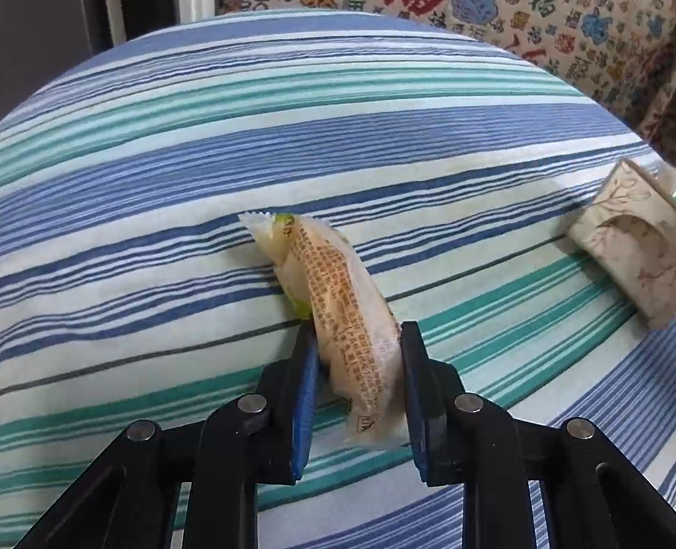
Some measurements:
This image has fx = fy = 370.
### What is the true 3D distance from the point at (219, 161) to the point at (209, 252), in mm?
A string stretched from the point at (219, 161) to the point at (209, 252) would measure 59 mm.

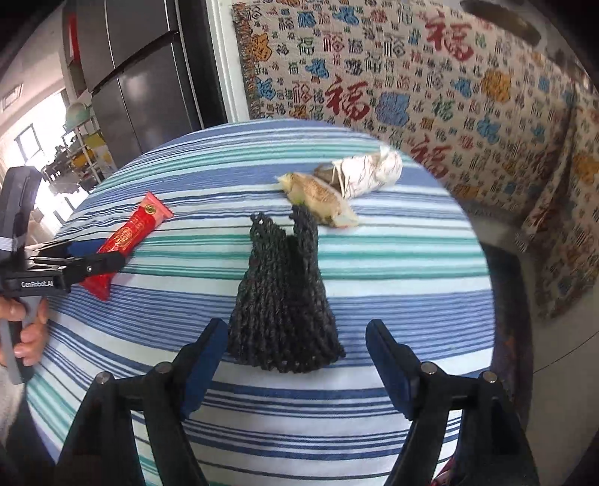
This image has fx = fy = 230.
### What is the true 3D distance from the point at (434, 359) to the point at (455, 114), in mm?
A string stretched from the point at (434, 359) to the point at (455, 114) would measure 589 mm.

